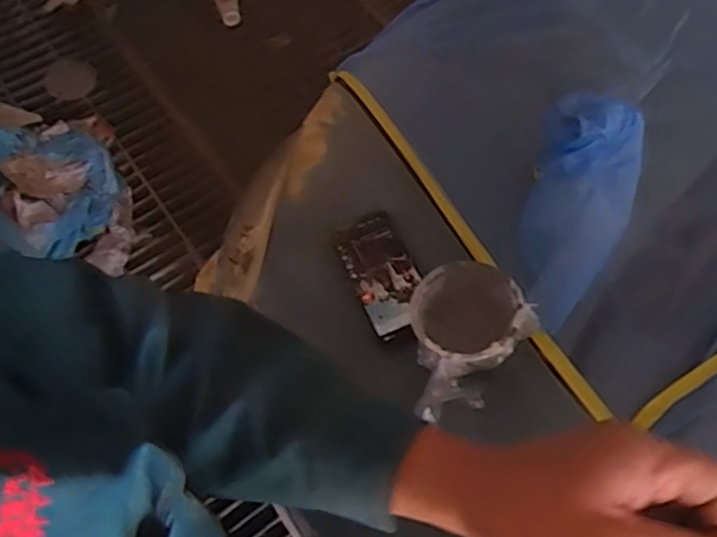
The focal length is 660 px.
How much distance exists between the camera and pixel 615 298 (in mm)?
670

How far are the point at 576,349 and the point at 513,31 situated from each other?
1.444 feet

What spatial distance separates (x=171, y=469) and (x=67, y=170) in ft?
5.81

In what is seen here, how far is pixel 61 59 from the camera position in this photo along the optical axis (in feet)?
6.99

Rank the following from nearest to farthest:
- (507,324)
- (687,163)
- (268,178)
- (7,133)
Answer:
(507,324) < (687,163) < (268,178) < (7,133)

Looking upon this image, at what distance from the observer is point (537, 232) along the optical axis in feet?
2.25

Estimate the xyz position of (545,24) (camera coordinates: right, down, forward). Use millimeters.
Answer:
(242, -315, 853)

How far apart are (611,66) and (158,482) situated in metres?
0.73

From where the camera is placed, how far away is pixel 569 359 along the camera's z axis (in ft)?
2.12

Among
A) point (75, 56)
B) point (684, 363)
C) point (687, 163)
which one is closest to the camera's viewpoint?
point (684, 363)

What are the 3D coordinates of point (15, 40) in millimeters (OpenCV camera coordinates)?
(-1114, -740, 2145)

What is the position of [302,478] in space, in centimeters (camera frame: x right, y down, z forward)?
(-3.3, 12.4, 39.0)

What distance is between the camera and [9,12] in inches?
84.50

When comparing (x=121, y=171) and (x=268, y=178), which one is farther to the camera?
(x=121, y=171)

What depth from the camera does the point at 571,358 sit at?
651 millimetres

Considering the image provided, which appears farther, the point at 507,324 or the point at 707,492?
the point at 507,324

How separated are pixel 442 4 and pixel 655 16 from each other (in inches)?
11.74

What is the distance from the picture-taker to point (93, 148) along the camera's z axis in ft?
6.13

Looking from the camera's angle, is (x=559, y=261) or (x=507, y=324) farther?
(x=559, y=261)

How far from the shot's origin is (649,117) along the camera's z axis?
0.76 m

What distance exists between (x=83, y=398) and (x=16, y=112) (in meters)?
1.85

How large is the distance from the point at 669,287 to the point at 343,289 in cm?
33.1

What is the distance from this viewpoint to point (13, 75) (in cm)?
210.2
